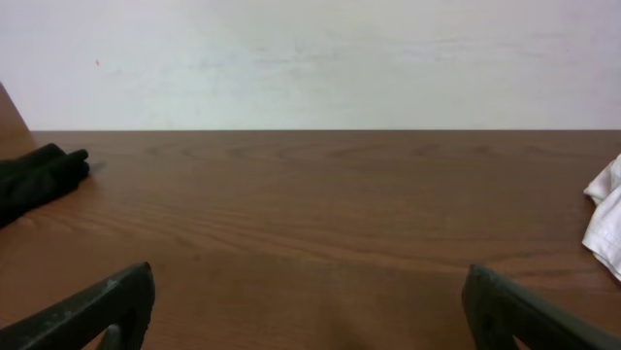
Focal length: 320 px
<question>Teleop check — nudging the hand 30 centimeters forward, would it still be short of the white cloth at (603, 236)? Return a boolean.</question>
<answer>false</answer>
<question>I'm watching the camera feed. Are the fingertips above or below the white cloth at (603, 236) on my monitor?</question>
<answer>below</answer>
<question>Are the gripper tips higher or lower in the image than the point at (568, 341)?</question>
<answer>higher</answer>
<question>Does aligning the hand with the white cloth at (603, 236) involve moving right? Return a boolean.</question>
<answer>true</answer>
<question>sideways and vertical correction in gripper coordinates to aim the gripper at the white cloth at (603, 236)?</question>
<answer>27.2 centimeters right, 10.2 centimeters down</answer>
